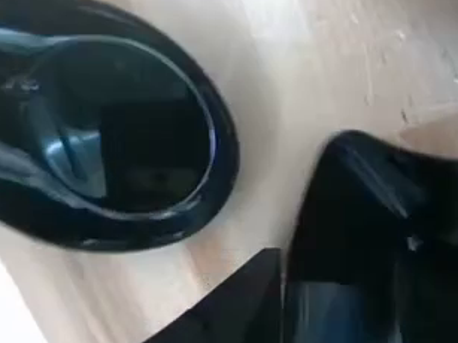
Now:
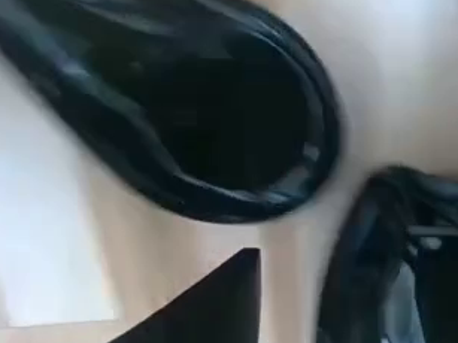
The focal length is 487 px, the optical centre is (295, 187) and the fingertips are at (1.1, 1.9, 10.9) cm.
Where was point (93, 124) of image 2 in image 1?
out of view
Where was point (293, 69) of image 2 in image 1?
[157, 60]
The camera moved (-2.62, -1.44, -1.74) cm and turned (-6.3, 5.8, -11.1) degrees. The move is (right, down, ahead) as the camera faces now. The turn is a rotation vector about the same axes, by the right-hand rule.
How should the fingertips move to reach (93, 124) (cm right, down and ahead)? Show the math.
Same point in image 1: out of view, so can't triangulate
Depth: about 9.9 cm
Right of the camera = (x - centre x) * depth / focal length = (93 - 295) * 9.9 / 487 = -4.1 cm
Down from the camera = (y - centre y) * depth / focal length = (124 - 187) * 9.9 / 487 = -1.3 cm
Offset = (right, down, depth) - fingertips = (-4.1, -1.3, 9.9) - (1.1, 1.9, 10.9) = (-5.2, -3.2, -1.0) cm
Would closing now pinch that exact spot? no
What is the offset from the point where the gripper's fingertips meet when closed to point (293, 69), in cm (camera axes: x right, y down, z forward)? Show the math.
Same point in image 1: (157, 60)
Lens distortion: small
Without the rotation = (157, 60) rotated by (6.3, -5.8, 11.1) degrees = (130, -36)
Shift in x = 130 - 293 = -163 px
Pixels from centre = 130 - 295 = -165 px
Depth = (focal length * move right - pixels from centre * move ahead) / shift = (487 * (-2.62) - (-165) * (-1.74)) / (-163) = (-1275.94 - 287.1) / (-163) = -1563.04 / (-163) = 9.6 cm
Right of the camera = (x - centre x) * depth / focal length = (293 - 295) * 9.6 / 487 = 0.0 cm
Down from the camera = (y - centre y) * depth / focal length = (69 - 187) * 9.6 / 487 = -2.3 cm
Offset = (right, down, depth) - fingertips = (0.0, -2.3, 9.6) - (1.1, 1.9, 10.9) = (-1.1, -4.2, -1.3) cm
Would closing now pinch that exact spot? no
